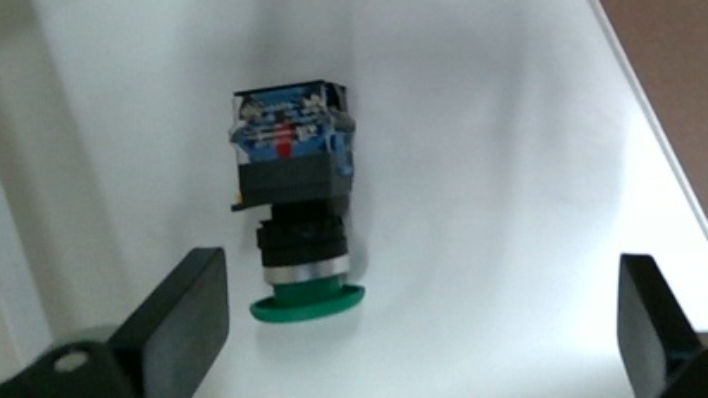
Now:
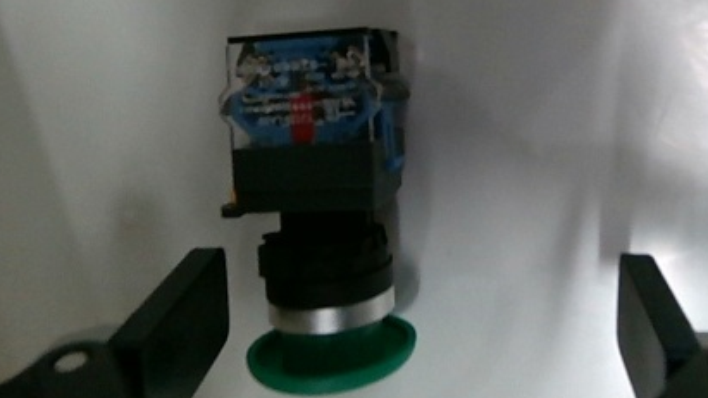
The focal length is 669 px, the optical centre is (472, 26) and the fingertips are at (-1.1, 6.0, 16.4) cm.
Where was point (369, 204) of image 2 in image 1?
[329, 193]
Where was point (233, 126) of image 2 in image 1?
[238, 150]
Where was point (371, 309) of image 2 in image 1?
[333, 266]
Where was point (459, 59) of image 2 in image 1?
[387, 102]
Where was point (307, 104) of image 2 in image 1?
[286, 131]
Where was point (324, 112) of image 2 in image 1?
[297, 135]
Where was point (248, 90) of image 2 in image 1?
[248, 125]
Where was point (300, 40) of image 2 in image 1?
[281, 91]
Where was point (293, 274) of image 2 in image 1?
[280, 243]
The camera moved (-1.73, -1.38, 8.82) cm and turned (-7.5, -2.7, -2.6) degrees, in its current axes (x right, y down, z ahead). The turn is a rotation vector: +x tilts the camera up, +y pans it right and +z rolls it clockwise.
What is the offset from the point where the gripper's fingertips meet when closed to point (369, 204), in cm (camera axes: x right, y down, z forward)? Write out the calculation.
In image 1: (329, 193)
Lens distortion: small
With the camera's turn undone = (329, 193) rotated by (7.5, 2.7, 2.6) degrees = (359, 96)
Parallax in y = 96 − 204 = -108 px
Pixels from centre = 96 − 26 = 70 px
Depth = (focal length × move down − pixels from centre × move ahead) ÷ parallax = (669 × (-1.38) − 70 × 8.82) ÷ (-108) = (-923.22 − 617.4) ÷ (-108) = -1540.62 ÷ (-108) = 14.3 cm
Right of the camera = (x − centre x) × depth ÷ focal length = (369 − 472) × 14.3 ÷ 669 = -2.2 cm
Down from the camera = (y − centre y) × depth ÷ focal length = (204 − 26) × 14.3 ÷ 669 = 3.8 cm
Offset = (right, down, depth) − fingertips = (-2.2, 3.8, 14.3) − (-1.1, 6.0, 16.4) = (-1.1, -2.2, -2.1) cm
Between the fingers? no
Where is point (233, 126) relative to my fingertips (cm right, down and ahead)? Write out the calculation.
In image 1: (238, 150)
Lens distortion: small
With the camera's turn undone = (238, 150) rotated by (7.5, 2.7, 2.6) degrees = (273, 50)
Parallax in y = 50 − 126 = -76 px
Pixels from centre = 50 − 26 = 24 px
Depth = (focal length × move down − pixels from centre × move ahead) ÷ parallax = (669 × (-1.38) − 24 × 8.82) ÷ (-76) = (-923.22 − 211.68) ÷ (-76) = -1134.9 ÷ (-76) = 14.9 cm
Right of the camera = (x − centre x) × depth ÷ focal length = (233 − 472) × 14.9 ÷ 669 = -5.3 cm
Down from the camera = (y − centre y) × depth ÷ focal length = (126 − 26) × 14.9 ÷ 669 = 2.2 cm
Offset = (right, down, depth) − fingertips = (-5.3, 2.2, 14.9) − (-1.1, 6.0, 16.4) = (-4.2, -3.8, -1.5) cm
Between the fingers? no
